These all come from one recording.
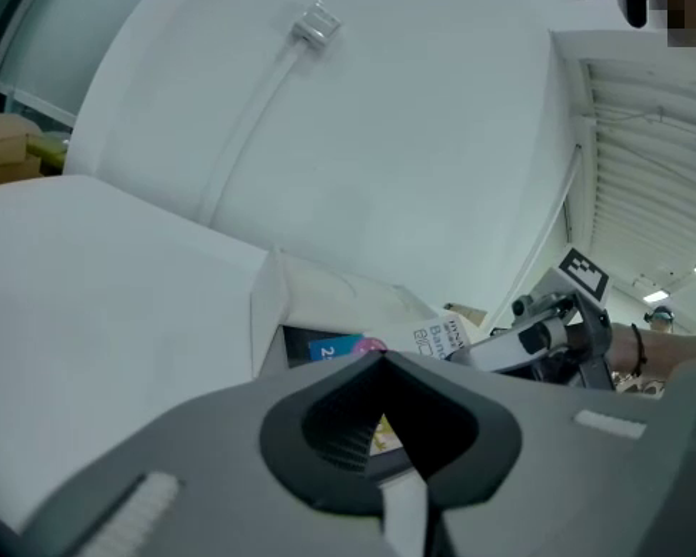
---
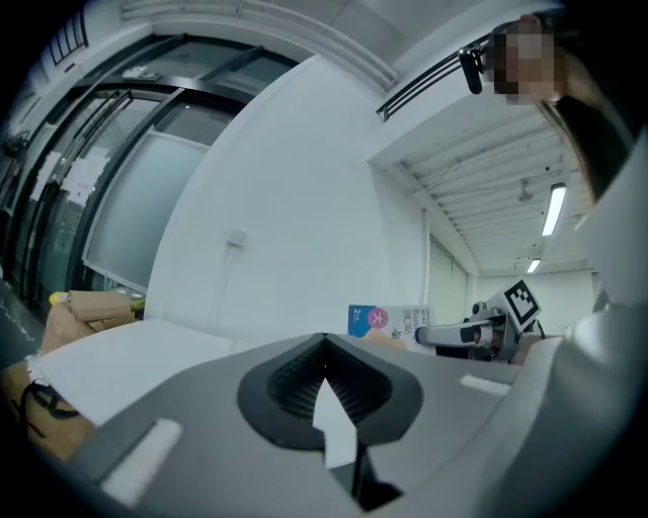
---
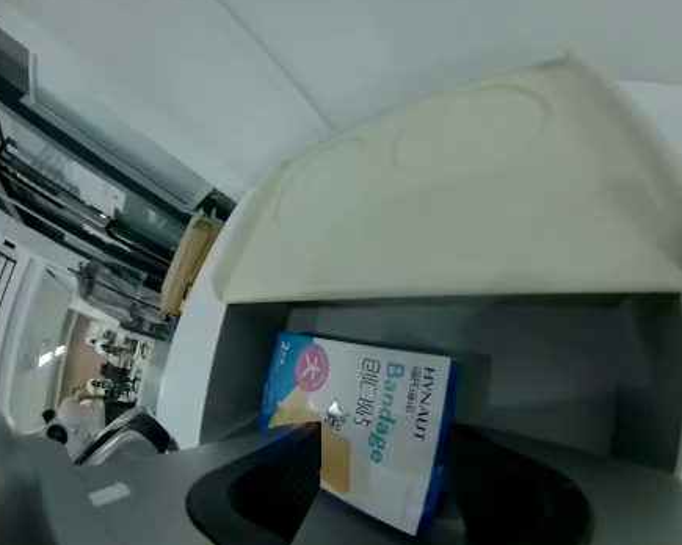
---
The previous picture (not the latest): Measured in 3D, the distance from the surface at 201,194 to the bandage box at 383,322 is 39 inches.
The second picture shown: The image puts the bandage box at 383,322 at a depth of 7 inches.
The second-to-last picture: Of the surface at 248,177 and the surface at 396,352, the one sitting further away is the surface at 248,177.
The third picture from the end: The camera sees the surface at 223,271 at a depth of 13 inches.
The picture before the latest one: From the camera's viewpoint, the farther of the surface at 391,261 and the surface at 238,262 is the surface at 391,261.
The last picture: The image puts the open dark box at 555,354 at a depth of 3 inches.
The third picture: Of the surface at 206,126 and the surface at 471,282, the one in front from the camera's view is the surface at 471,282.
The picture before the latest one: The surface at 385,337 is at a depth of 7 inches.
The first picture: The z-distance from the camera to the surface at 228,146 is 15 inches.
